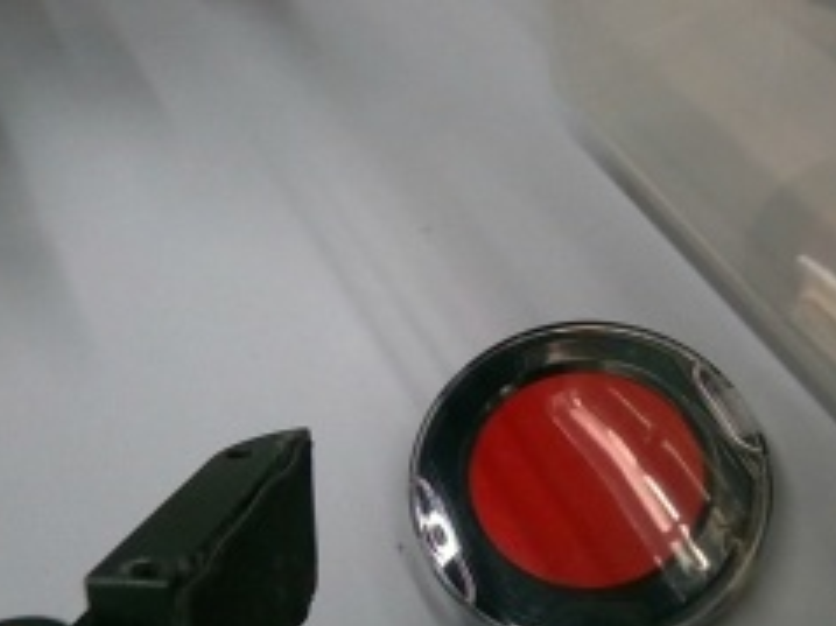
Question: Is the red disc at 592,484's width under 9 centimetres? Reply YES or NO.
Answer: YES.

